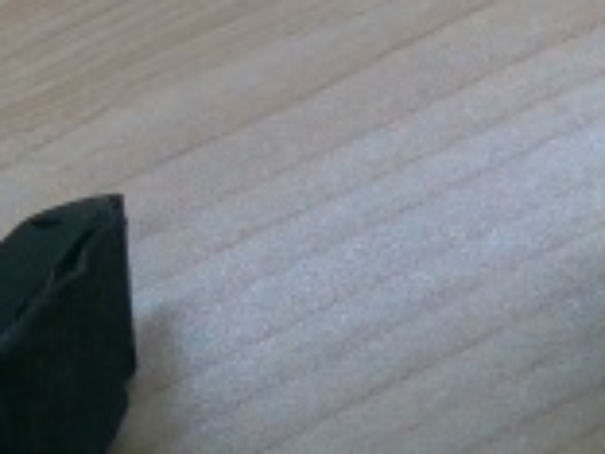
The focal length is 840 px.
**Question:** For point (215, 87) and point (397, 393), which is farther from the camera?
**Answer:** Point (215, 87).

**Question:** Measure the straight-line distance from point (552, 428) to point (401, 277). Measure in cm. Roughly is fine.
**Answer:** Approximately 3 centimetres.

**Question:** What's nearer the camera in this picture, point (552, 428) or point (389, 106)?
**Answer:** Point (552, 428).

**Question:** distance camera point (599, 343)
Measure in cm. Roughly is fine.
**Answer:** Approximately 11 centimetres.

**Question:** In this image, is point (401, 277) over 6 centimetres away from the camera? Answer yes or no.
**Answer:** Yes.

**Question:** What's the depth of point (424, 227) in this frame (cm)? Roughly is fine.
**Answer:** Approximately 11 centimetres.

